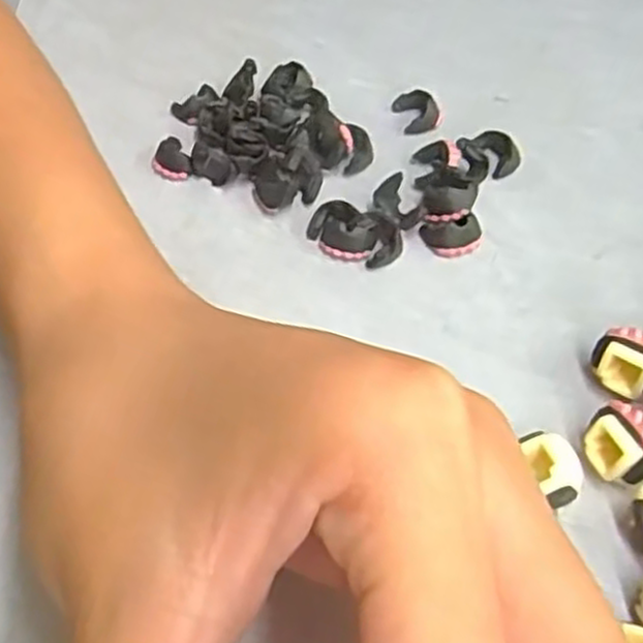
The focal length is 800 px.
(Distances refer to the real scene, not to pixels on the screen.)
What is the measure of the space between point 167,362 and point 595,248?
0.466 ft

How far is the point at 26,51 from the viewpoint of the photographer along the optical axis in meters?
0.222

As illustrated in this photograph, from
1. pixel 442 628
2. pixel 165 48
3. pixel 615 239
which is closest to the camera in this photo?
pixel 442 628

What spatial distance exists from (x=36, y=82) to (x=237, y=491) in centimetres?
14.6

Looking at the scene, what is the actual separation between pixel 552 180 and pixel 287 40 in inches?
4.34

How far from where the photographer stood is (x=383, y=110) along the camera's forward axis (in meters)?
0.264

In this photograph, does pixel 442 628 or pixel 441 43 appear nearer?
pixel 442 628

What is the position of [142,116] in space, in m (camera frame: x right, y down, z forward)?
(-0.061, -0.069, 0.265)

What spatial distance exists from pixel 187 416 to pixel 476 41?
212mm

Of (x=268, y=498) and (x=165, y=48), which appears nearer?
(x=268, y=498)

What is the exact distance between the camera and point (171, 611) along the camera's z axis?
11.2cm

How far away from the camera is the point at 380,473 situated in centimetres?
10.4

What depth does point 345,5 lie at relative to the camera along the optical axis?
0.301m

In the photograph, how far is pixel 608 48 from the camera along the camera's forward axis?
279 mm

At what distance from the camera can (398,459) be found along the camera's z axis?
0.104m

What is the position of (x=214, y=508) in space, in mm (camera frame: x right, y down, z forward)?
(-15, 26, 114)

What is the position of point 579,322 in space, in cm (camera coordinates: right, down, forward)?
(6.6, 0.0, 21.4)

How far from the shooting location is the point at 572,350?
0.209 metres

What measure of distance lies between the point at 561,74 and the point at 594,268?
0.269 feet

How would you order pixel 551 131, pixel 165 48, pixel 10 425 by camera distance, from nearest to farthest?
pixel 10 425, pixel 551 131, pixel 165 48

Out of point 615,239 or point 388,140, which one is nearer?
point 615,239

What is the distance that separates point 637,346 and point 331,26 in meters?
0.167

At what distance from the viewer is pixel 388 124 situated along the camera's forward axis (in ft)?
0.859
